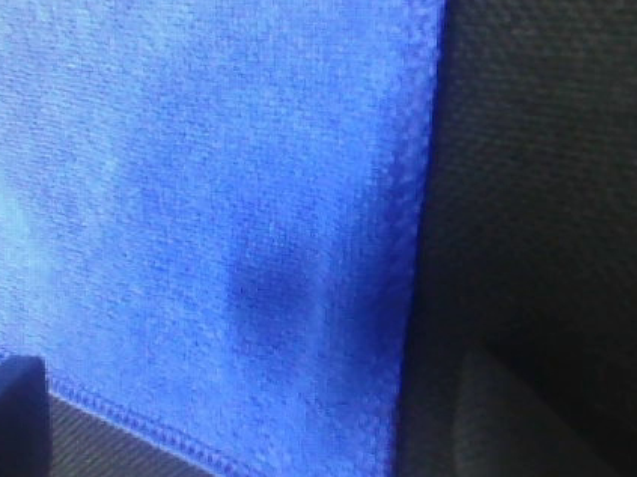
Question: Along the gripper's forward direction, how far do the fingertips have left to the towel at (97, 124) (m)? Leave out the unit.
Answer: 0.046

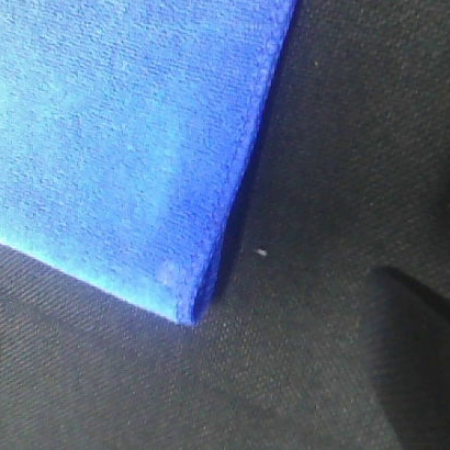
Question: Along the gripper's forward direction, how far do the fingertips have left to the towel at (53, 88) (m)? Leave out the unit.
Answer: 0.072

